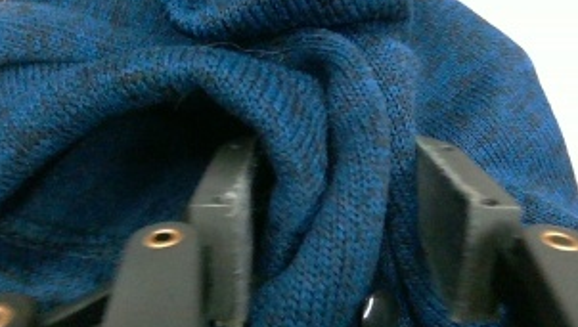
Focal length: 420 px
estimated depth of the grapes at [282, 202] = No grapes in view.
distance from camera to the knit at [314, 201] = 8 cm.
